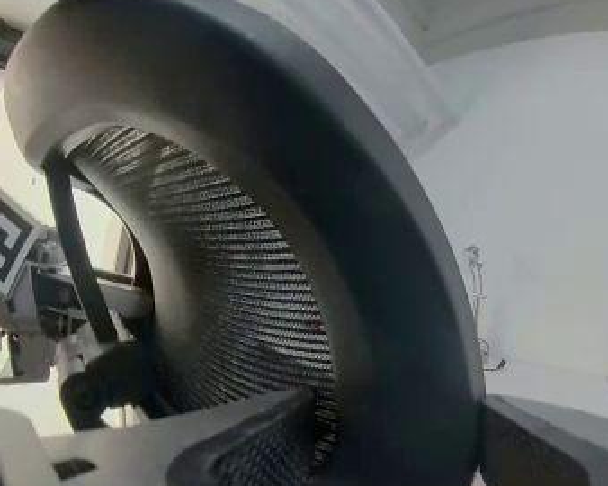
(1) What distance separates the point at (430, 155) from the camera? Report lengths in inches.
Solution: Around 49 in.
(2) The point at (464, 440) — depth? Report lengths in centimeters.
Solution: Around 7 cm.
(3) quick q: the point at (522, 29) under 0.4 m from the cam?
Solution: No.
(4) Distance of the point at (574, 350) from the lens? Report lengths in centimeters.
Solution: Around 57 cm.
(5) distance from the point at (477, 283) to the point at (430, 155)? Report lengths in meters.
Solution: Around 0.72 m.
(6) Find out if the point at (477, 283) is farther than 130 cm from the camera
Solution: No.
